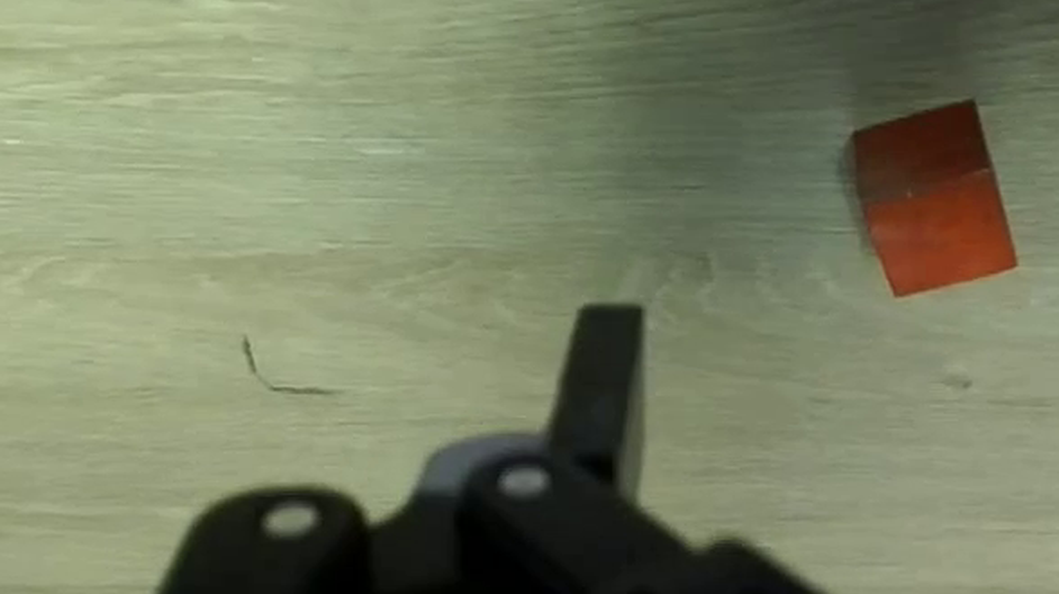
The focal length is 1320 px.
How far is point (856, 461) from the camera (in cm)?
50.0
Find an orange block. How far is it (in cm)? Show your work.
Pixel: (924, 168)
Endpoints: (907, 117), (953, 284)
Apparent size = √((953 − 907)² + (284 − 117)²) = 173 px
Physical size ≈ 5.5 cm
Depth = focal length × physical size ÷ apparent size = 1320 × 5.5 ÷ 173 = 42.0 cm
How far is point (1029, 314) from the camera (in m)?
0.457
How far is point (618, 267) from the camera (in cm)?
44.4
